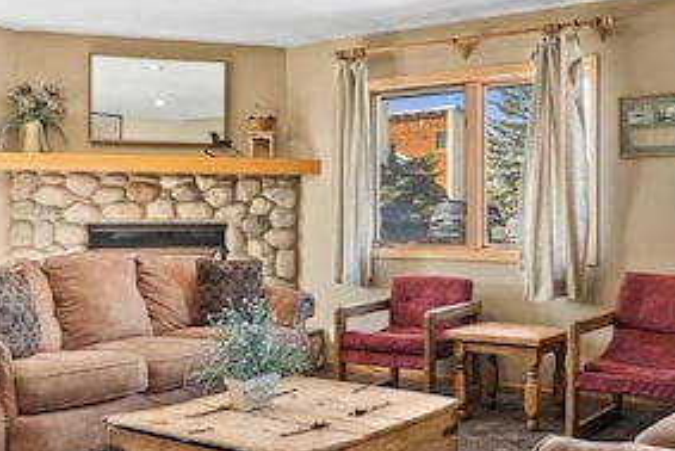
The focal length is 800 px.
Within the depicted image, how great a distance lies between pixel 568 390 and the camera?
3.92 m

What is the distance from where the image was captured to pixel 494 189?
525 centimetres

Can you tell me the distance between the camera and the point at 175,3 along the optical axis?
5139 millimetres

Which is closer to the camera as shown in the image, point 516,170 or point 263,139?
point 516,170

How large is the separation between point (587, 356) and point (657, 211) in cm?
95

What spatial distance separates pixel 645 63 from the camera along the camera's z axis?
4.43 m

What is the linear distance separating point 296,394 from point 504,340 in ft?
4.75

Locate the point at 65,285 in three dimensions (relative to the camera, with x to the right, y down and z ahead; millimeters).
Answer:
(-1395, 309, 4592)

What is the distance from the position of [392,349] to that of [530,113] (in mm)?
1645

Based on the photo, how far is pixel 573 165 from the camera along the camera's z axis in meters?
4.59

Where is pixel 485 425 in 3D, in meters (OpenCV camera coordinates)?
(0.80, 1.08, 4.28)

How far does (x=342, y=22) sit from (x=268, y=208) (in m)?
1.54

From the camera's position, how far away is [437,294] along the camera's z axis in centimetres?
509

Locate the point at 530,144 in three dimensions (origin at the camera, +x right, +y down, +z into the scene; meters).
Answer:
(1.17, -0.49, 4.74)

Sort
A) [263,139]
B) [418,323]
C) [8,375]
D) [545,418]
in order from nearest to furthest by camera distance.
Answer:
[8,375], [545,418], [418,323], [263,139]

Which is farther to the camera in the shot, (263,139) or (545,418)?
(263,139)

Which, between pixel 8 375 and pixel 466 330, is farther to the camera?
pixel 466 330

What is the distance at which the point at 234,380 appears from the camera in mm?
3052

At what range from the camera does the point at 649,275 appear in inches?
165

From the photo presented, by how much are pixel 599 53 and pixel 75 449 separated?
11.3ft

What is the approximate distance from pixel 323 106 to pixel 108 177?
157cm

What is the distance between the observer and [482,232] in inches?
208

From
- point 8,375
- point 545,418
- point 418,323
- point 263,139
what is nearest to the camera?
point 8,375
